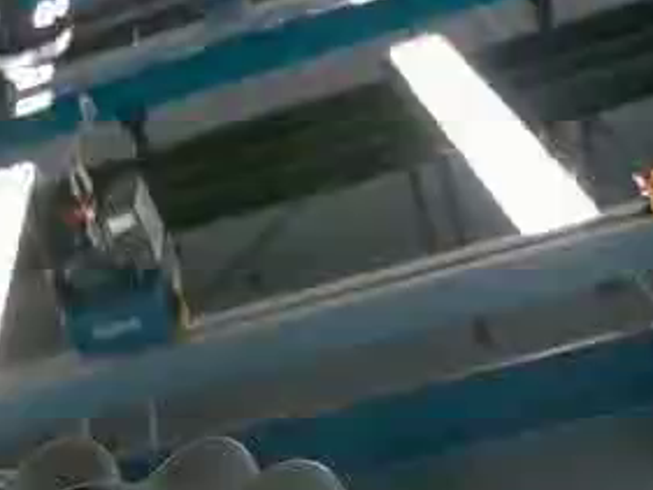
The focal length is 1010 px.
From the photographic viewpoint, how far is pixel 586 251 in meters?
2.41

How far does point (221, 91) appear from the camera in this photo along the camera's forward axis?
4202mm

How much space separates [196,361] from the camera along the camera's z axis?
2.37 meters

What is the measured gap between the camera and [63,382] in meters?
2.33

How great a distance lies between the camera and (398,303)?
2.40 metres

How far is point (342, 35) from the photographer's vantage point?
4208mm
